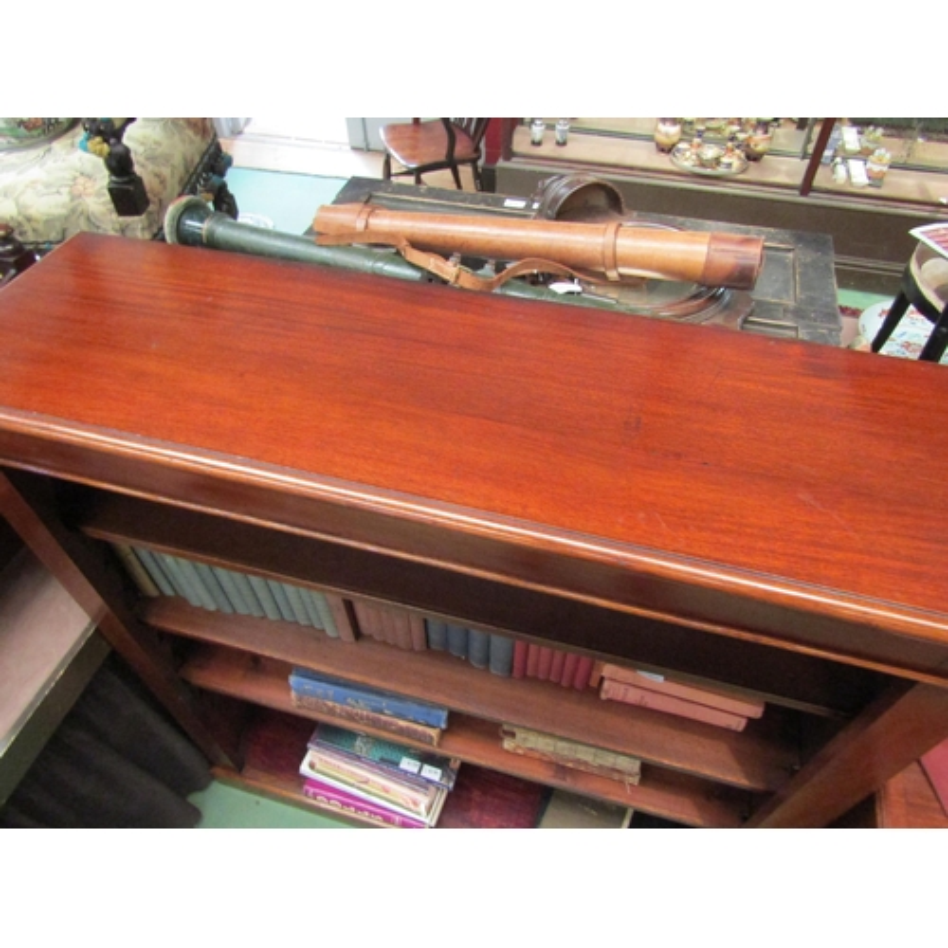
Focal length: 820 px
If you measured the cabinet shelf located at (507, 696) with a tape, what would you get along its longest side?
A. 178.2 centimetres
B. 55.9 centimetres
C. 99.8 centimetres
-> C.
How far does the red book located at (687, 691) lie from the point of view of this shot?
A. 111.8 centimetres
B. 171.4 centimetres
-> A.
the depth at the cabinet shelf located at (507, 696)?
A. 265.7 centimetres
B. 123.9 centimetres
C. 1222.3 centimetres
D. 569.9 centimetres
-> B.
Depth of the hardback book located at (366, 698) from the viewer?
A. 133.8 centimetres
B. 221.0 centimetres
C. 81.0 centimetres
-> A.
